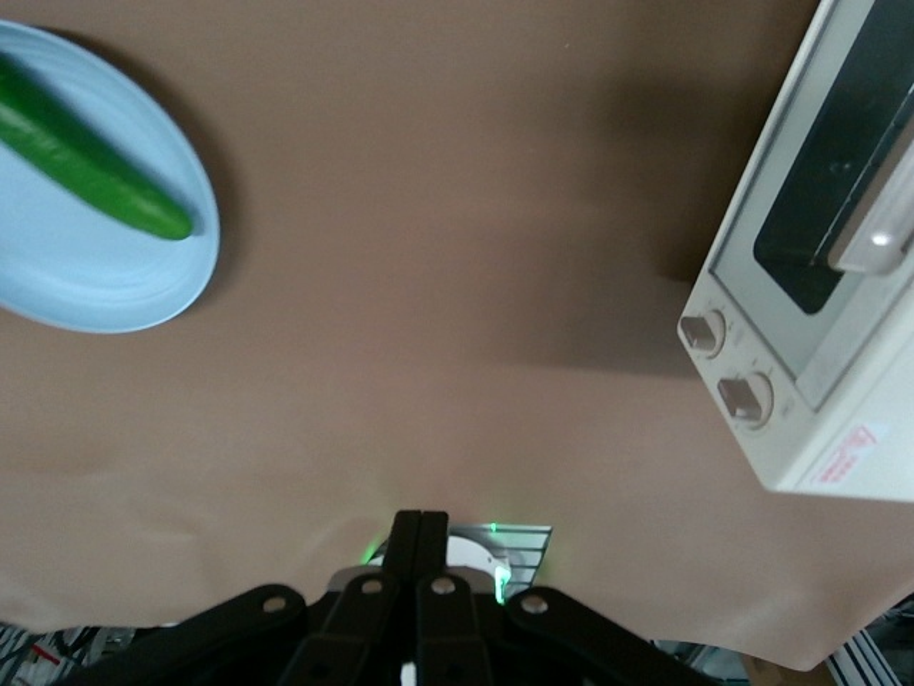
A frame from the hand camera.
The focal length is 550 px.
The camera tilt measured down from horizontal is 54 degrees.
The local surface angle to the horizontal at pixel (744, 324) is 87 degrees.
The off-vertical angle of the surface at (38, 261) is 82 degrees.
